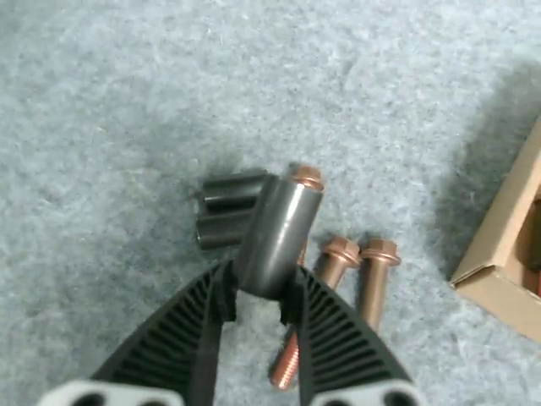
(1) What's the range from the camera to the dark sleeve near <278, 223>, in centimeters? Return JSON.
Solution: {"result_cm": 11.9}
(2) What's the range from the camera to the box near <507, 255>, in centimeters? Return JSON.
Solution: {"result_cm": 15.2}
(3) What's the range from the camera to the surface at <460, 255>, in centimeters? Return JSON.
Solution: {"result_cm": 19.3}
